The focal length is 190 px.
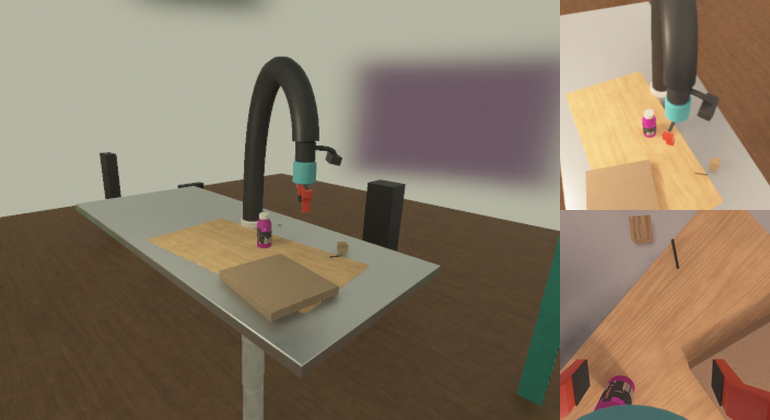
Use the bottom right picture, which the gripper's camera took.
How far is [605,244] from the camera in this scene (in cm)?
25.0

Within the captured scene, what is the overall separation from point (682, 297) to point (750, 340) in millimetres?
111

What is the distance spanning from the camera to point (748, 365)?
0.27 metres

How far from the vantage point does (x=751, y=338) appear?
0.847ft

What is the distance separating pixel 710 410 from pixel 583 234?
0.33 m

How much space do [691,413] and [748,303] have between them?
0.20 m

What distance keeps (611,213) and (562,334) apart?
0.612ft

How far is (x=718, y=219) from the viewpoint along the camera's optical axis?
0.24 meters

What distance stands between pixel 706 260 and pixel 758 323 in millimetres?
115

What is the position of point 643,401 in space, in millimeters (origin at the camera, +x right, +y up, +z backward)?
(-35, -141, -303)

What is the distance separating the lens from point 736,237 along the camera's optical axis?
9.79 inches

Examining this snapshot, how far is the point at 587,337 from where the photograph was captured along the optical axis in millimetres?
279

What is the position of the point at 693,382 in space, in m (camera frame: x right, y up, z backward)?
(0.044, -0.108, -0.296)

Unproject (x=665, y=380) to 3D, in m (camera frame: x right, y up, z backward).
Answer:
(0.001, -0.104, -0.295)

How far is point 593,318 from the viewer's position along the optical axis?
273 millimetres

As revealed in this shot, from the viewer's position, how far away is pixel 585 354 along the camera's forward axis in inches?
11.18

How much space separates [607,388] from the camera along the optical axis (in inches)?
10.32
